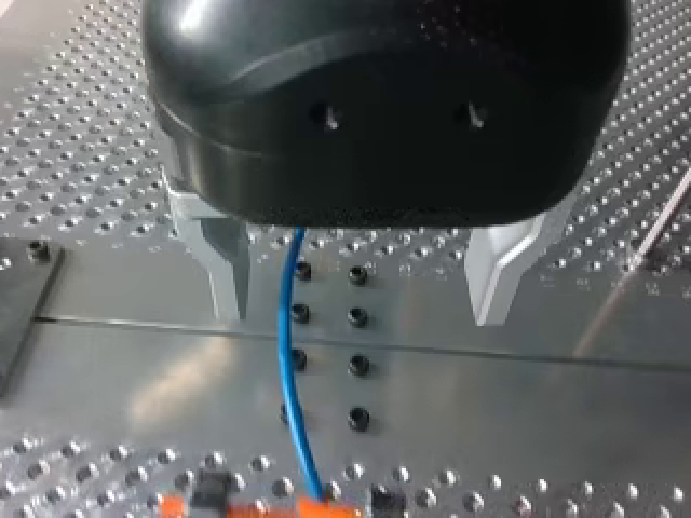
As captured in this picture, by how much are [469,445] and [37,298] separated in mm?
220

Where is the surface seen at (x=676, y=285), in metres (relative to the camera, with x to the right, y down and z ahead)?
(0.188, 0.016, 0.384)

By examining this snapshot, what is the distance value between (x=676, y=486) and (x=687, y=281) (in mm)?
137

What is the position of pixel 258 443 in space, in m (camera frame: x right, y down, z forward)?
(-0.038, 0.081, 0.283)

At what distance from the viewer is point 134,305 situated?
1.082 ft

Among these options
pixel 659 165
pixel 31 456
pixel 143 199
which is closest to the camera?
pixel 31 456

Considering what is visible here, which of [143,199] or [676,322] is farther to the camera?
[143,199]

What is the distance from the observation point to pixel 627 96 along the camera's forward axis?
529 millimetres

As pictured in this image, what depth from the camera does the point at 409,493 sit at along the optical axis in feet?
0.905

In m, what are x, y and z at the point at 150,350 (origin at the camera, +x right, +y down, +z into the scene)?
(-0.094, 0.044, 0.311)

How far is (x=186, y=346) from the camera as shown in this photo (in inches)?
12.42

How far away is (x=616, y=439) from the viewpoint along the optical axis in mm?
306

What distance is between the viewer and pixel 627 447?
30.4cm

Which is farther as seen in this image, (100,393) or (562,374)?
(562,374)

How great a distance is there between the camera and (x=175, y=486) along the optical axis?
26.6 cm

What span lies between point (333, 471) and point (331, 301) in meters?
0.097

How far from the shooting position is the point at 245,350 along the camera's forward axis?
31.7 centimetres

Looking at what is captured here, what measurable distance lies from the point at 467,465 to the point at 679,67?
0.438 metres

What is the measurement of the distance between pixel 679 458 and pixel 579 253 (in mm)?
132

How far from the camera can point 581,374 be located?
331 millimetres

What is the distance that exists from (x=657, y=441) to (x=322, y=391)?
0.510 ft

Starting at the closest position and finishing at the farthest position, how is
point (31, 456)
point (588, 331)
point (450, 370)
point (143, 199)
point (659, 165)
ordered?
point (31, 456) → point (450, 370) → point (588, 331) → point (143, 199) → point (659, 165)

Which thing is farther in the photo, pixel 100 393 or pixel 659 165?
pixel 659 165
